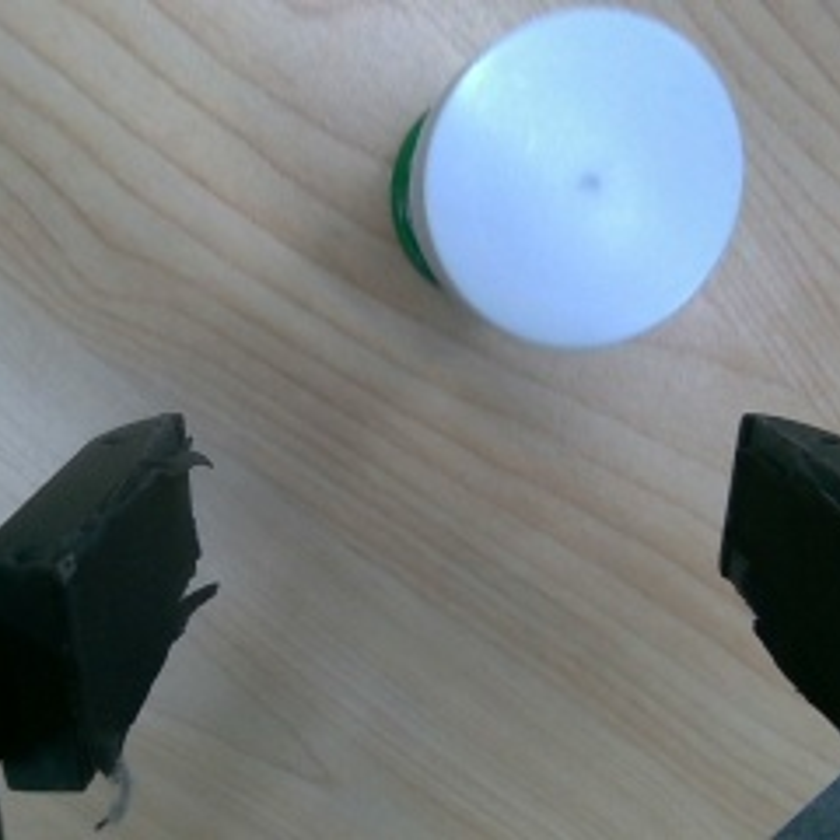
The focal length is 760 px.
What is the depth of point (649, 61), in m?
0.088
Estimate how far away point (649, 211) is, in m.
0.093
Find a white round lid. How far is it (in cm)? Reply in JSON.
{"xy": [579, 173], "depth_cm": 9.1}
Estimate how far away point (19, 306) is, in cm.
14.1
